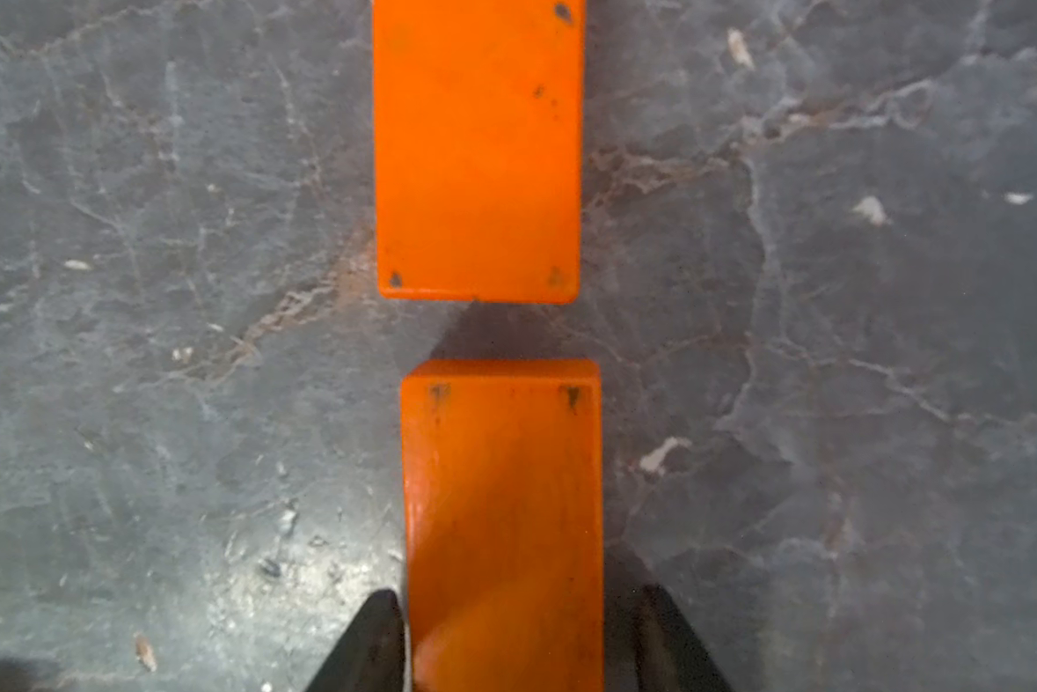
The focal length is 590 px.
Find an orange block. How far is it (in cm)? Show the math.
Position in the image: (497, 421)
Endpoints: (408, 605), (603, 601)
Span in the image = √((603 - 408)² + (605 - 601)²) = 195 px
Real span ≈ 2.8 cm
Distance = focal length · real span / span in the image = 590 · 2.8 / 195 = 8.5 cm
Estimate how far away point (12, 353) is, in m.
0.113
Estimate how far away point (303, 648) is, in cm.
10.9
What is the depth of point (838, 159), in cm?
9.3
